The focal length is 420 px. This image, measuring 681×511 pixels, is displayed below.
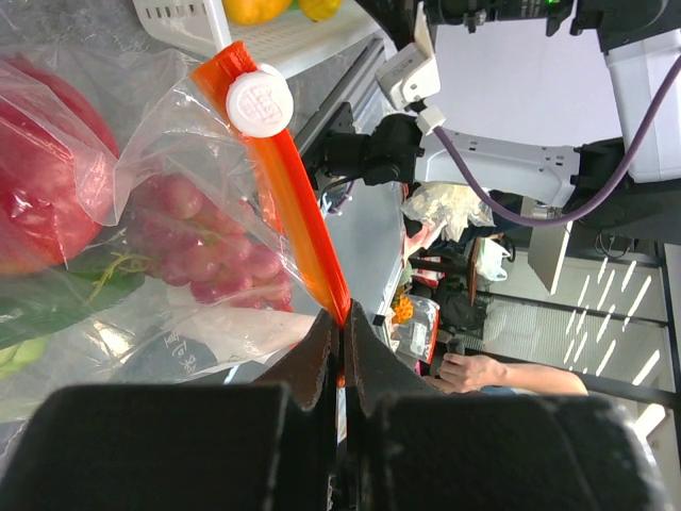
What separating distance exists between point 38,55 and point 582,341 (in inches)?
171.35

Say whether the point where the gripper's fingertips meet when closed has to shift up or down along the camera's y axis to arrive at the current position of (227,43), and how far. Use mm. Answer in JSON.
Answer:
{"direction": "up", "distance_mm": 153}

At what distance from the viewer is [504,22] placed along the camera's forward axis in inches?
26.45

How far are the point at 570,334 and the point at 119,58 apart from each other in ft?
14.040

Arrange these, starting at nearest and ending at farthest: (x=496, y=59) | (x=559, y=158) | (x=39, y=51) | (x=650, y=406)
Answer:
1. (x=39, y=51)
2. (x=559, y=158)
3. (x=496, y=59)
4. (x=650, y=406)

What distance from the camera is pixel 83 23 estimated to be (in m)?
0.275

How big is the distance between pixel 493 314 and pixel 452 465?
4.329m

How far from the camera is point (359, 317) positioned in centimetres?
12.6

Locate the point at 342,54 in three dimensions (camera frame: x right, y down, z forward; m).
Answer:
(-0.007, -0.310, 0.635)

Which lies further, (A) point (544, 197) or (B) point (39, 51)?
(A) point (544, 197)

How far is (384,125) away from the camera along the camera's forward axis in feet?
1.822

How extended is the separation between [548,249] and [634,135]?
805 mm

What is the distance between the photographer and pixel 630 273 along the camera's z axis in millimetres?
3737

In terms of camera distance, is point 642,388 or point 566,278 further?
point 566,278

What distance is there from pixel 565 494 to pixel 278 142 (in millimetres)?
99

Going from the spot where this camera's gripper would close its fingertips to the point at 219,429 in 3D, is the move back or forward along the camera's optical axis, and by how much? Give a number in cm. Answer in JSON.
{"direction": "back", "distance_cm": 11.8}

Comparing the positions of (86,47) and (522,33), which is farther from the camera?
(522,33)

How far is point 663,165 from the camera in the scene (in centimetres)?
41.8

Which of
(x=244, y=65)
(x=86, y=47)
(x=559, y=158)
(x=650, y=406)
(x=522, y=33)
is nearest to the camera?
(x=244, y=65)

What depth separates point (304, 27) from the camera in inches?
15.76

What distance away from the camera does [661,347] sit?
140.72 inches

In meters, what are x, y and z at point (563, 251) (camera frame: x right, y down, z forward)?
(0.561, -0.015, 1.073)

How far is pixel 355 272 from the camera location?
81.9cm

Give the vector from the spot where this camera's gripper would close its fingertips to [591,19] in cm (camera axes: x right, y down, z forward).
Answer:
(18.8, -19.9, 16.4)

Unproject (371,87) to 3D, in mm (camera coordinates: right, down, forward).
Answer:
(46, -311, 762)

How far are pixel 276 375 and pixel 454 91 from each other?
83.0cm

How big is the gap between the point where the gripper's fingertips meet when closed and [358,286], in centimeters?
69.6
